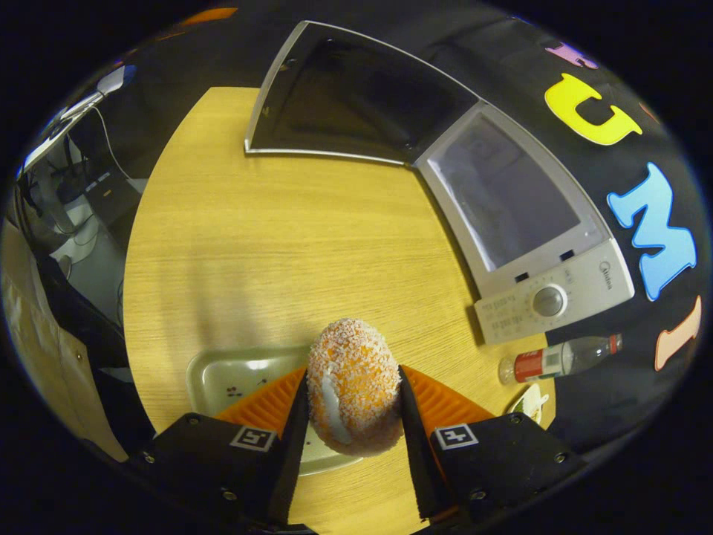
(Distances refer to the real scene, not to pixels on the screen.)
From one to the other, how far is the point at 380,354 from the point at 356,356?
14 millimetres

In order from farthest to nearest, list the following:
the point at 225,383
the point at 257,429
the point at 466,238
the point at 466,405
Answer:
the point at 466,238 > the point at 225,383 > the point at 466,405 > the point at 257,429

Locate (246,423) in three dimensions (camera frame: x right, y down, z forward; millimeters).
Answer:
(-45, 73, 71)

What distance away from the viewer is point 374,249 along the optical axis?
0.307 m

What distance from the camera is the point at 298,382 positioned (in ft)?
0.392

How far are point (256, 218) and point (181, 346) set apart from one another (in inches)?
6.79

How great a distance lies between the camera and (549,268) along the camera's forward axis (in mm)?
234

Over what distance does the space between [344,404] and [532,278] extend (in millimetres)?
281

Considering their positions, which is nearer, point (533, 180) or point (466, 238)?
point (533, 180)

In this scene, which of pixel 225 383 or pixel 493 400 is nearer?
pixel 225 383

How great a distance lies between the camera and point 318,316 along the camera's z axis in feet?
0.765

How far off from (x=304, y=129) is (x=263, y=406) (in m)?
0.335

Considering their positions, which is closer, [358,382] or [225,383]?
[358,382]

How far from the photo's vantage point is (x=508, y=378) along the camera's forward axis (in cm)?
30.6

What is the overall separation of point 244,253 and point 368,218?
0.584 feet

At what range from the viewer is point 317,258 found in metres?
0.261

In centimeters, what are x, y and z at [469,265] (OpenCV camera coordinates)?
(19.0, -0.4, 37.2)

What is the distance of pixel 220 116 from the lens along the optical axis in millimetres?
287

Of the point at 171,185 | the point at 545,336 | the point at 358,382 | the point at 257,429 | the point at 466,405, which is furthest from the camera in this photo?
the point at 545,336

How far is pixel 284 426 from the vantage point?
2.89 inches

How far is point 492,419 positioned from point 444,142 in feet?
1.535

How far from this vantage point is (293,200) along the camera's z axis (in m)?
0.280

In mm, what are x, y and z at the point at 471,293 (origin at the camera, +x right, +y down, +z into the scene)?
(195, 48, 369)
